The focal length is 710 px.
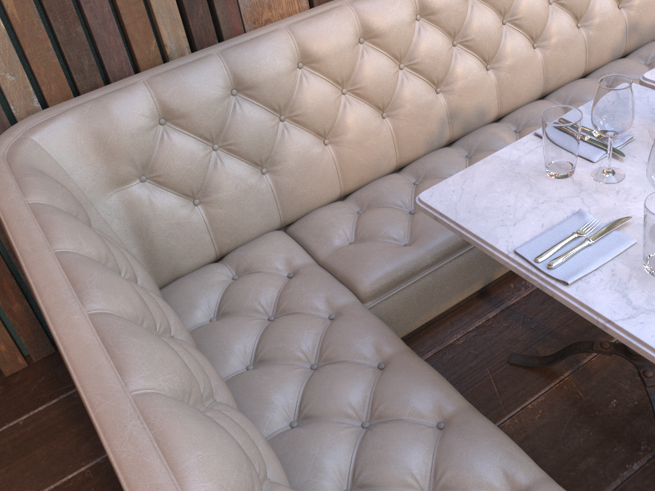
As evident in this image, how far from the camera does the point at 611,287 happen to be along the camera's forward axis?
1369 millimetres

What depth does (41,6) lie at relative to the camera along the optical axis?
2013mm

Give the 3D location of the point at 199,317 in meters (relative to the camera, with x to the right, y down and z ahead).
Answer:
(-0.37, 0.21, 2.10)

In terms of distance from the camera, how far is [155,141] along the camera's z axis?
6.89ft

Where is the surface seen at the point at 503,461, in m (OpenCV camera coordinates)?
(0.38, 0.46, 1.53)

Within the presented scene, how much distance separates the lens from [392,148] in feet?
8.10

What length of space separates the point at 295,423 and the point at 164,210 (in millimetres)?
770

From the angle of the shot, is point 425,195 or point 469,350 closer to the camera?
point 425,195

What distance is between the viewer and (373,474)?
157 centimetres

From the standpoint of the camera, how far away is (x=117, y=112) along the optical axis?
2.02m

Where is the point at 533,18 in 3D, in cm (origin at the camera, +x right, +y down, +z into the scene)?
(77, -85, 260)

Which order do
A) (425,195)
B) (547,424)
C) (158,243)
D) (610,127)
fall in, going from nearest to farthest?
(610,127) < (425,195) < (547,424) < (158,243)

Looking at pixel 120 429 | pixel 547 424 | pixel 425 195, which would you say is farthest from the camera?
pixel 547 424

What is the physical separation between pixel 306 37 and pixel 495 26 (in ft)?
2.45

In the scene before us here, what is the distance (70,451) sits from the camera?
216 cm

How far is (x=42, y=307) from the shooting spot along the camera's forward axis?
133cm

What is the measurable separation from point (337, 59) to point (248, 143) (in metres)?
0.40

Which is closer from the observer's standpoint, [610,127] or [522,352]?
[610,127]

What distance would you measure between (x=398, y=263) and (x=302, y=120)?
0.57 m

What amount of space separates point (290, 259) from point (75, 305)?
958 millimetres

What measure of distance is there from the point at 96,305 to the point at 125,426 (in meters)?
0.32

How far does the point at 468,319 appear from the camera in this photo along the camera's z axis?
90.4 inches

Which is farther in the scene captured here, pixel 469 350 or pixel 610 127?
pixel 469 350
